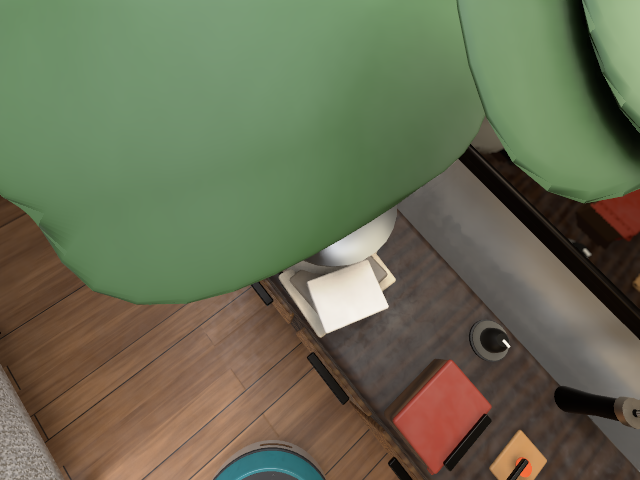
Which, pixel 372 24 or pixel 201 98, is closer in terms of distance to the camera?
pixel 201 98

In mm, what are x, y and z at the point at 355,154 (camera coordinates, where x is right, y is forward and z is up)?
(26, 229, 63)

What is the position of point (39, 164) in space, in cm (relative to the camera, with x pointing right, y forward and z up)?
(-17.6, 19.4, 4.7)

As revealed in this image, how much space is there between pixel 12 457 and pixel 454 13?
155.7 centimetres

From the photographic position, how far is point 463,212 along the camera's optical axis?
41.92 inches

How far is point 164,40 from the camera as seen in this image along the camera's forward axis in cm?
21.1

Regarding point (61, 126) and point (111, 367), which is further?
point (111, 367)

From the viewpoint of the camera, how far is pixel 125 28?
20.9 centimetres

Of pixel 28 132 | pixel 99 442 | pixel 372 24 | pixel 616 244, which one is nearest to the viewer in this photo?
pixel 28 132

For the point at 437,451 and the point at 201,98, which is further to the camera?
the point at 437,451

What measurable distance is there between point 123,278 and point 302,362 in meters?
1.483

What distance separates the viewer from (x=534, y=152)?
10.0cm

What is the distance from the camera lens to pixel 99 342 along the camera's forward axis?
4.882ft

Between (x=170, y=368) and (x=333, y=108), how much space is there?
1619 millimetres

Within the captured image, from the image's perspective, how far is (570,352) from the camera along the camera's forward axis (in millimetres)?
1063

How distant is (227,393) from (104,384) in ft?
1.841

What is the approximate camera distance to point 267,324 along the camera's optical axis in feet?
5.243

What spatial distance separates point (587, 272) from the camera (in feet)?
2.536

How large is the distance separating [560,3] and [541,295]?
1.144 m

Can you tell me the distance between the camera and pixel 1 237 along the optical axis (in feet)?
5.199

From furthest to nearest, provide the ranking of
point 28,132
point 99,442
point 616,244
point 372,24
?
point 99,442
point 616,244
point 372,24
point 28,132

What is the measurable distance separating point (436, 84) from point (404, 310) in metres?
0.776

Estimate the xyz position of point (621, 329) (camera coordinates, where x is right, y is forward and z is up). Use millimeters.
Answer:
(827, 853, -246)
